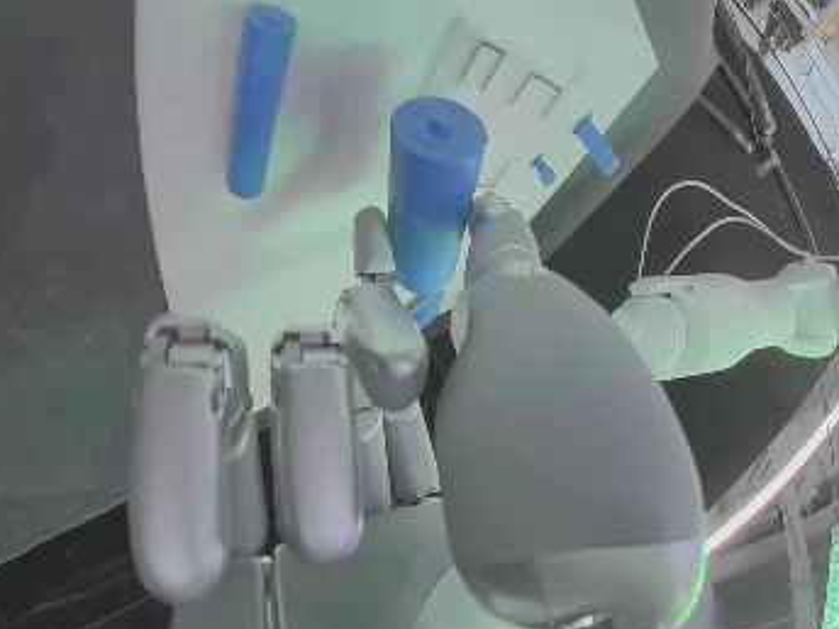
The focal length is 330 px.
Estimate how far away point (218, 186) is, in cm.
10.0
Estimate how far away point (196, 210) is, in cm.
10.0
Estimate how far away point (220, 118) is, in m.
0.083
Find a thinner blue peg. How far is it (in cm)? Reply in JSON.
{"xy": [259, 96], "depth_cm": 7.4}
